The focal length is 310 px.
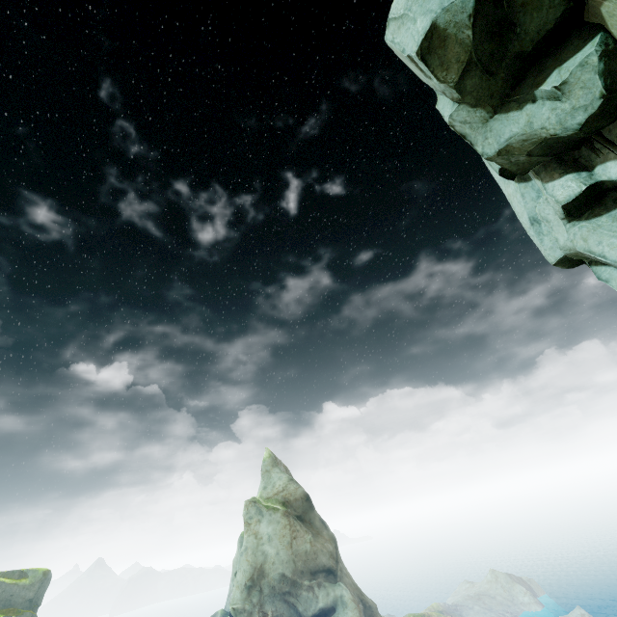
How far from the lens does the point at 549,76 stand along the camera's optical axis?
509 cm

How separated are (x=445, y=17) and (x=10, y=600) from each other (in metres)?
72.3

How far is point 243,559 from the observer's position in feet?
118

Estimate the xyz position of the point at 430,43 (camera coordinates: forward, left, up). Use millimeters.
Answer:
(5520, -2182, 4735)

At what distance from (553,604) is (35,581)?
104 meters

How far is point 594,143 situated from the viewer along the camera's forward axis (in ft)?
18.4

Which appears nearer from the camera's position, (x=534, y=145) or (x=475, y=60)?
(x=475, y=60)

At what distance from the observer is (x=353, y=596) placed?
111 feet

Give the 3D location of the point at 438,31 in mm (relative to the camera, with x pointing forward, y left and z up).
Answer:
(5367, -2256, 4822)

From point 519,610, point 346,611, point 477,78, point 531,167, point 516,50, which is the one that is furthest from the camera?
point 519,610

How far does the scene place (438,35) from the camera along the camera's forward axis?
5.40 meters

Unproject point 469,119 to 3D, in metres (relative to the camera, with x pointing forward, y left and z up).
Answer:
(6.35, -3.32, 3.90)

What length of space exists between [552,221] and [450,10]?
4.62m

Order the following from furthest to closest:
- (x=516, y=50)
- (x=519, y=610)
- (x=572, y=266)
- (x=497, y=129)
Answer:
(x=519, y=610) → (x=572, y=266) → (x=497, y=129) → (x=516, y=50)

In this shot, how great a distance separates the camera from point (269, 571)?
3503cm

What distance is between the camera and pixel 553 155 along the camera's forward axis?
6.03m

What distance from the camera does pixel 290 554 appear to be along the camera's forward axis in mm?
36031

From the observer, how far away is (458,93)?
5961 millimetres

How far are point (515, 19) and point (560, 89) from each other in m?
1.34

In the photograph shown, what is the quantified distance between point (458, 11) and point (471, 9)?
210mm

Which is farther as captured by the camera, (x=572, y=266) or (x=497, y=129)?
(x=572, y=266)

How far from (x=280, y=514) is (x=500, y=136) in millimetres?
45090

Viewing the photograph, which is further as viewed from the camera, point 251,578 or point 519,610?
point 519,610
